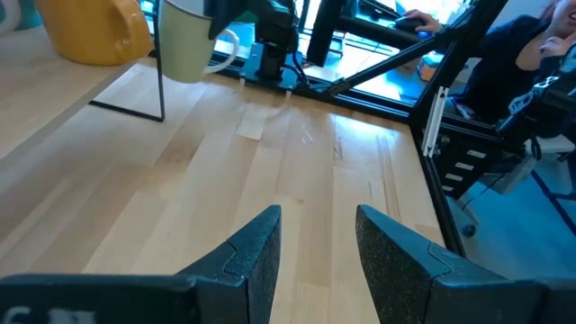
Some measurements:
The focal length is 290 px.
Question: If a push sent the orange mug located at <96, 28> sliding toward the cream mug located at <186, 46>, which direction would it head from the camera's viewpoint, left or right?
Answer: right

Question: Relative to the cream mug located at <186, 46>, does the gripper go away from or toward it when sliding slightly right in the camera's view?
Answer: away from

